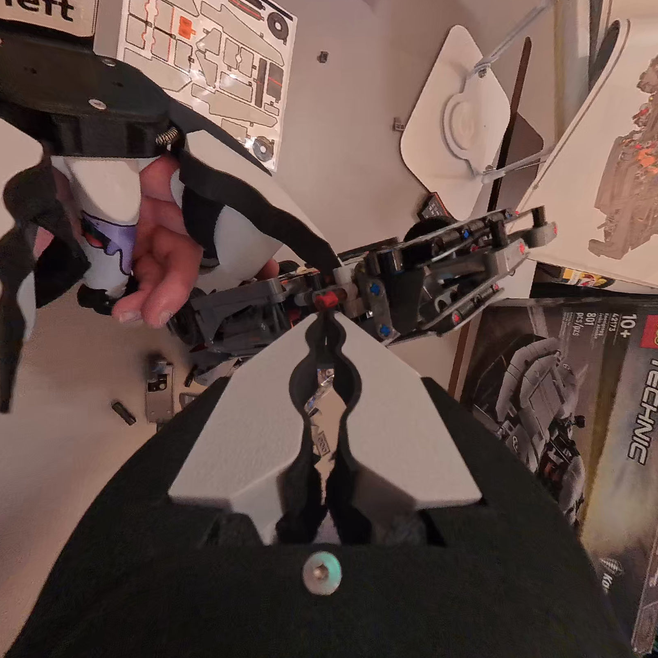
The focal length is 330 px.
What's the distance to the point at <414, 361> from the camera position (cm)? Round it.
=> 50 centimetres
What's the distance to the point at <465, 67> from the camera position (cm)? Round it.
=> 50 centimetres
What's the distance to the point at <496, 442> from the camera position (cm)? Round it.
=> 8 centimetres
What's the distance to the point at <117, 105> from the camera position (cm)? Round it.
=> 14 centimetres
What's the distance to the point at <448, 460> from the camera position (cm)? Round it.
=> 7 centimetres
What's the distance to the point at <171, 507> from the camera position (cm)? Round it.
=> 6 centimetres
